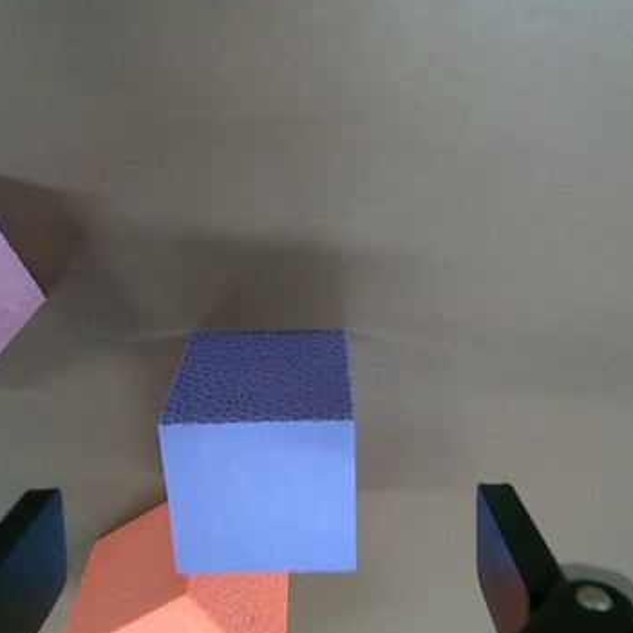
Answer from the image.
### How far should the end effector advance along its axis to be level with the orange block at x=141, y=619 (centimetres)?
About 7 centimetres along the axis.

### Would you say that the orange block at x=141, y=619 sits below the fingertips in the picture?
Yes.

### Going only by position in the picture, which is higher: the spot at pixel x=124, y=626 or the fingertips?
The fingertips are higher in the picture.

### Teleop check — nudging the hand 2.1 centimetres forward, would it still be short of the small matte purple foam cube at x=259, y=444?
Yes.

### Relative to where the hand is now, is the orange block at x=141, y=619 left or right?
Going by the photo, left.

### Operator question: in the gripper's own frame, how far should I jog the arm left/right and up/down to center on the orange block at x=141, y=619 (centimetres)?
Move 5 centimetres to the left and 8 centimetres down.

